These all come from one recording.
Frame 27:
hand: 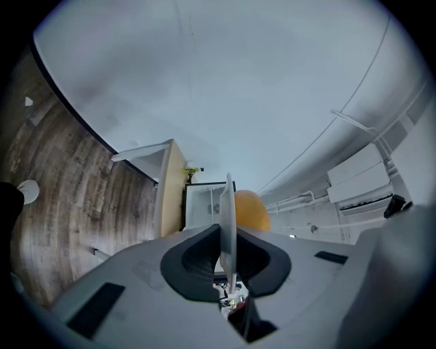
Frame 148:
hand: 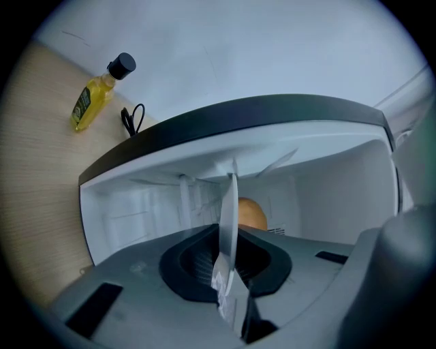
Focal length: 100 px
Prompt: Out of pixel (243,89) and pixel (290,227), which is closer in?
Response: pixel (290,227)

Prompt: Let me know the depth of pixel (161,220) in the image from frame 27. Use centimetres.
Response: 49.0

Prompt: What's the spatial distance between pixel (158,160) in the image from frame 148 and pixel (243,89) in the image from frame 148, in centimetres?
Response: 38.3

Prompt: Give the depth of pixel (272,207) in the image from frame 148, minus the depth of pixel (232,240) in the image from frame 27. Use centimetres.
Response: 14.6

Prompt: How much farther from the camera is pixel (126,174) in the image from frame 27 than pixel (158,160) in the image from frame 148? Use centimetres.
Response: 85.8

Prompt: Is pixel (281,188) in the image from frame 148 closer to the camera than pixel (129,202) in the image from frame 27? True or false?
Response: True

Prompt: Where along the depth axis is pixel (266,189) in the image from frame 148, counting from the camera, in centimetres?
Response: 23.6

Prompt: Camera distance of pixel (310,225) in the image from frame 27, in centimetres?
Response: 195.7

